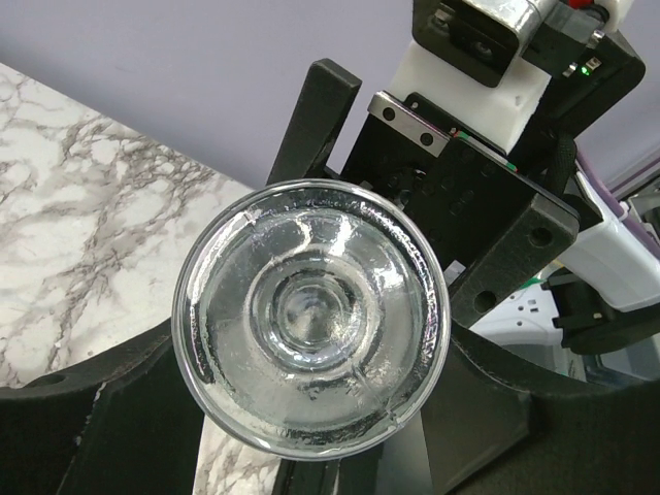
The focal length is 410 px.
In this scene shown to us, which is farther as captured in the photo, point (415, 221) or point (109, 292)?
point (109, 292)

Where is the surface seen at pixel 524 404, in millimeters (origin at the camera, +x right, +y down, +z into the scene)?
(20, 16, 43)

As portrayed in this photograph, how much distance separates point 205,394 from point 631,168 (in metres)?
0.72

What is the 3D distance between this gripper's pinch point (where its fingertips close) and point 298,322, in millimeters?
68

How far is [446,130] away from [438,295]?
0.11m

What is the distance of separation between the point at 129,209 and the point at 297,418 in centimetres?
62.8

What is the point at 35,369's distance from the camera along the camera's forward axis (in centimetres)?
46.2

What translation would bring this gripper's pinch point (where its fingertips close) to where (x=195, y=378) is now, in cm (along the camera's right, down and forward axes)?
(-2.5, 1.0, -5.7)

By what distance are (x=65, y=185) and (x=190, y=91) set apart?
0.24 m

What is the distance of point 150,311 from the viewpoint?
552 mm

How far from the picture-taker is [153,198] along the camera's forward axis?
647 millimetres

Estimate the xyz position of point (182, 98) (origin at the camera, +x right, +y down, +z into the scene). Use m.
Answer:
(-0.257, -0.262, 0.682)

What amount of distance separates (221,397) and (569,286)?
47.2 centimetres

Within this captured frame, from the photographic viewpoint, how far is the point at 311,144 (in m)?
0.17

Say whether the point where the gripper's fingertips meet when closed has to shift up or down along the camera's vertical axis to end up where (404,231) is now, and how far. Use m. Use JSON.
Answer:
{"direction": "up", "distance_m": 0.023}

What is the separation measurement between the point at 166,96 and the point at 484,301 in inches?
27.06

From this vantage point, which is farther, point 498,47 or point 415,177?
point 415,177

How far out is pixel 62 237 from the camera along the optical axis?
1.814 feet

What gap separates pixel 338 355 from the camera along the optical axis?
8.1 cm

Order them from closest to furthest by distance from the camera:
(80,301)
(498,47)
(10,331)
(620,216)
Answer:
1. (498,47)
2. (620,216)
3. (10,331)
4. (80,301)

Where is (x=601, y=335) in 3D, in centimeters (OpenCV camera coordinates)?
(28.3, 8.8, 42.1)

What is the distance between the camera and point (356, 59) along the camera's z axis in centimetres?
56.7

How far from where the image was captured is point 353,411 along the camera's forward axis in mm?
80

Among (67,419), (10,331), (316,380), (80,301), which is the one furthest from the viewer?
(80,301)

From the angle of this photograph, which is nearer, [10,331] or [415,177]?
[415,177]

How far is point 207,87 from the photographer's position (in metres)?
0.65

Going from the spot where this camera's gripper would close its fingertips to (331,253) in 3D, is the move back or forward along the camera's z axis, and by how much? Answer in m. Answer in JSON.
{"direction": "back", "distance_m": 0.066}
